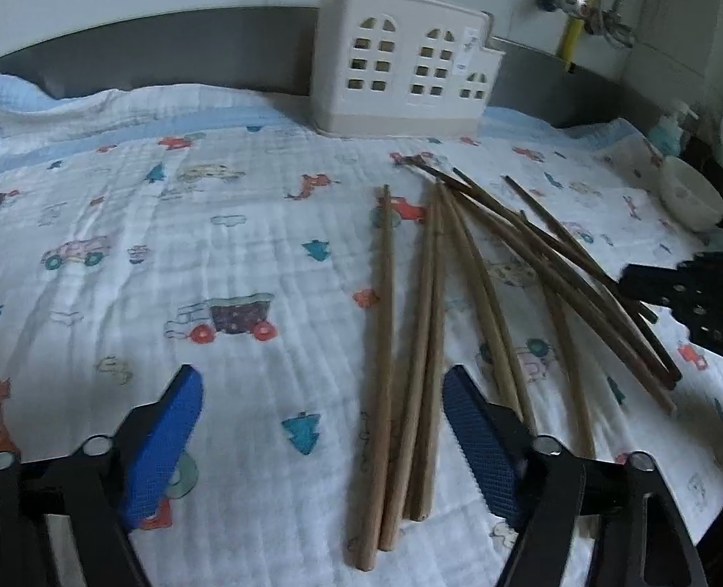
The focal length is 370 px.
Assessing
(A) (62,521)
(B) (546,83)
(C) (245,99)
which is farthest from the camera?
(B) (546,83)

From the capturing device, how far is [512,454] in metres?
0.072

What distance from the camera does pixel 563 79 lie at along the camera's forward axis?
441 millimetres

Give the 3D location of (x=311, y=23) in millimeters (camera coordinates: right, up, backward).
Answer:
(-45, 278, -305)

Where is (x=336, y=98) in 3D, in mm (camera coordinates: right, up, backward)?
(-19, 168, -290)

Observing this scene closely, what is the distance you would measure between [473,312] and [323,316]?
8.3cm

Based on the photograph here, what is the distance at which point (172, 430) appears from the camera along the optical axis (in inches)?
3.23

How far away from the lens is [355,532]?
118 millimetres

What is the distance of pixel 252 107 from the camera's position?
1.053 feet

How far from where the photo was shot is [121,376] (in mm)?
137

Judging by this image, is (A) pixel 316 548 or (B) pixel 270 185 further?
(B) pixel 270 185

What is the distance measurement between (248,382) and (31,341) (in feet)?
0.398

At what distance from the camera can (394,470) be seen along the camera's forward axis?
0.446 ft

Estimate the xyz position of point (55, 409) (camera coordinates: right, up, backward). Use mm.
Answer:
(-133, -55, -117)

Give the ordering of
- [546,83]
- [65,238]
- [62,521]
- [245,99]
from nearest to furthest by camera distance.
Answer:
[62,521], [65,238], [245,99], [546,83]

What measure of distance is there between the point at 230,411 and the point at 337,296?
8.0cm

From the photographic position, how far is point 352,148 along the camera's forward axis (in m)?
0.305

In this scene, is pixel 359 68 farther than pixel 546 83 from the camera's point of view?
No

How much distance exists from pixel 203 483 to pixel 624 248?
0.366 m

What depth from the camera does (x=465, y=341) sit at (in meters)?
0.186

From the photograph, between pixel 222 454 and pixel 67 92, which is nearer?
pixel 222 454

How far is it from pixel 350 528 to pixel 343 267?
0.442ft

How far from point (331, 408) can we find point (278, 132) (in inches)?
10.14
